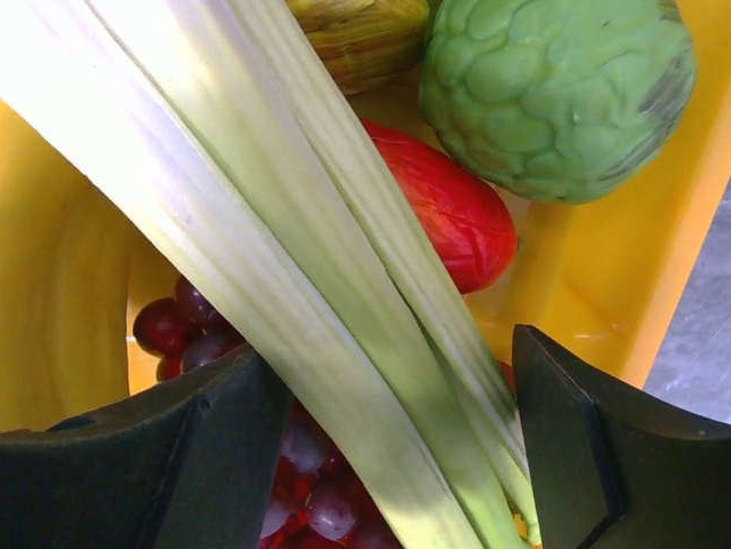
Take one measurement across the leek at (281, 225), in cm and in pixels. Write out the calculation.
Real span ≈ 4.8 cm
Opposite edges: (206, 296), (370, 144)
Span in the image = √((370 - 206)² + (296 - 144)²) = 224 px
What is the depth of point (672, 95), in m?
0.12
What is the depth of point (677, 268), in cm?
14.2
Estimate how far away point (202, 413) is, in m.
0.08
